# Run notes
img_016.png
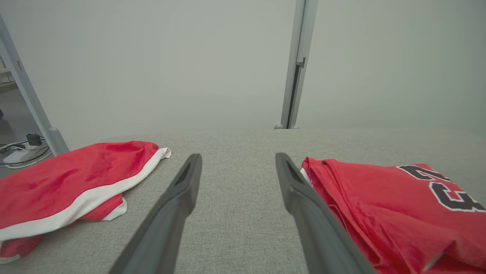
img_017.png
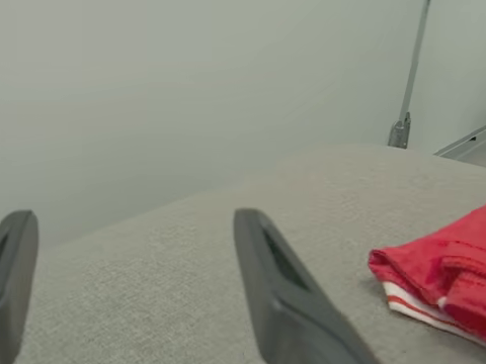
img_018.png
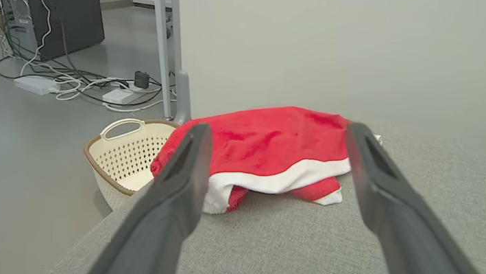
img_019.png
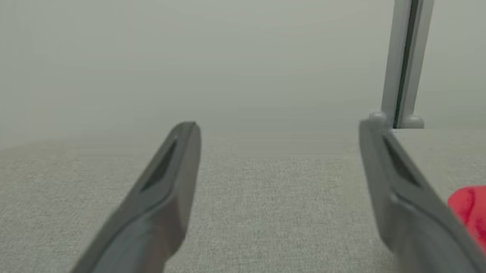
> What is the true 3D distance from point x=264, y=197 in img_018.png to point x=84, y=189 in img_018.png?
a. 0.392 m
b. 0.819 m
b. 0.819 m
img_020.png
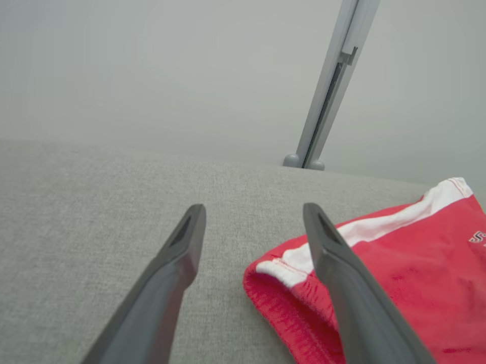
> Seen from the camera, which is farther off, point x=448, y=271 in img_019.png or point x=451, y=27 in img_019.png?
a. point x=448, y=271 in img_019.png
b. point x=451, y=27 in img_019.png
b. point x=451, y=27 in img_019.png
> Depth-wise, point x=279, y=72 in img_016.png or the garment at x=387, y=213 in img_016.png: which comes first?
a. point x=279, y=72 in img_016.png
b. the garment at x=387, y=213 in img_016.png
b. the garment at x=387, y=213 in img_016.png
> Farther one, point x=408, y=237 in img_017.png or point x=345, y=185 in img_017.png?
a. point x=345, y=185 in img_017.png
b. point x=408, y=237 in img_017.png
a. point x=345, y=185 in img_017.png
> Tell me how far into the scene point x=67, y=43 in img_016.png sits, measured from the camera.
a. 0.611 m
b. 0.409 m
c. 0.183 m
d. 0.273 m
a. 0.611 m
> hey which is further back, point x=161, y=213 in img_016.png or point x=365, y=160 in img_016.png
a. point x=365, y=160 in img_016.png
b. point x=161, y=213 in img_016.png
a. point x=365, y=160 in img_016.png
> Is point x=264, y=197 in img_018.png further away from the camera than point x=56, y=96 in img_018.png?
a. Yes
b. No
b. No
